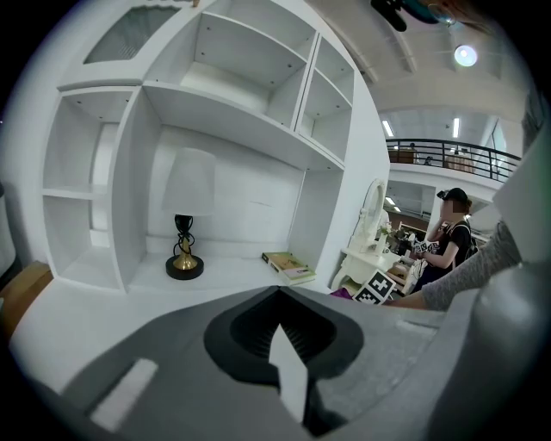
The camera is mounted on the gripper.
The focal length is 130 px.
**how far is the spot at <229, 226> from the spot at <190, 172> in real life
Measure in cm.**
Roughly 31.5cm in a straight line.

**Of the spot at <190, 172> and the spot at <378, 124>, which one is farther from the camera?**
The spot at <378, 124> is more distant.

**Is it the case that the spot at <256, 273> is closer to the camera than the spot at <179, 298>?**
no

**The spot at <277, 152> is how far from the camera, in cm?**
About 50.3cm from the camera.

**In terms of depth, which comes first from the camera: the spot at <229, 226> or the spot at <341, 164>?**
The spot at <341, 164> is closest.

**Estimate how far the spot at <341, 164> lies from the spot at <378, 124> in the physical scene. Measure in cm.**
Around 141.8cm.

